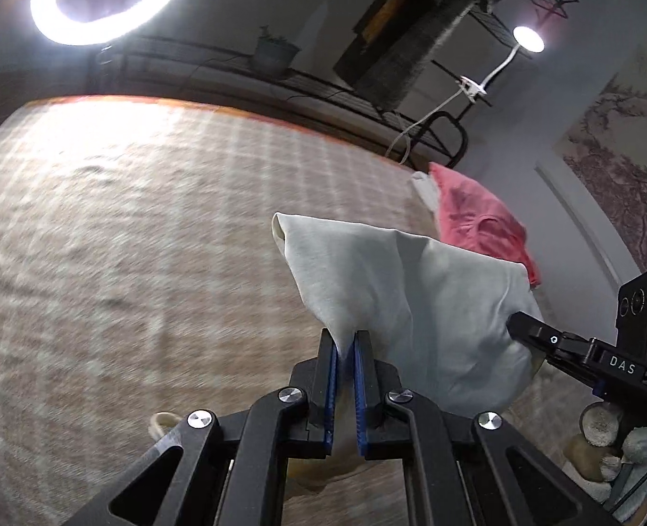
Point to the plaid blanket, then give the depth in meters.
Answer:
(130, 250), 0.214 meters

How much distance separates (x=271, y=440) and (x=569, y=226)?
1331 millimetres

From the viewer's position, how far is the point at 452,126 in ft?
4.205

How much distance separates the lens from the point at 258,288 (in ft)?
0.824

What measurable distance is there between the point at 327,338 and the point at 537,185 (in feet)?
4.606

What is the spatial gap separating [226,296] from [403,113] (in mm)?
1590

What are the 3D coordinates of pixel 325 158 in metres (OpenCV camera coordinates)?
(0.001, -0.166, 0.439)

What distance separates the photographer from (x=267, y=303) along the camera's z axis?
0.806 feet

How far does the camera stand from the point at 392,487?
0.183 m

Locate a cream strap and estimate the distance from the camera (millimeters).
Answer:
[163,424], 150 millimeters

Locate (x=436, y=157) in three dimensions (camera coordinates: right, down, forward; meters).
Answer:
(0.712, -0.675, 1.647)

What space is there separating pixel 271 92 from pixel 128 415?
132.5 cm

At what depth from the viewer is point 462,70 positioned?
1172 millimetres

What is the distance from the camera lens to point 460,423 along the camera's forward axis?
0.068 m

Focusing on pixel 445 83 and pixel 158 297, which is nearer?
pixel 158 297

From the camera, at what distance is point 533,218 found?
1052 mm

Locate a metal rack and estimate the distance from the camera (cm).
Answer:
(342, 94), 103.3 cm

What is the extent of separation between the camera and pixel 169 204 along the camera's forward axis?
10.22 inches

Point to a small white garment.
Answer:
(413, 297)

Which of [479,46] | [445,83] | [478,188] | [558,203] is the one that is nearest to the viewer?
[478,188]

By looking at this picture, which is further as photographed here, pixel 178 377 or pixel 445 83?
pixel 445 83
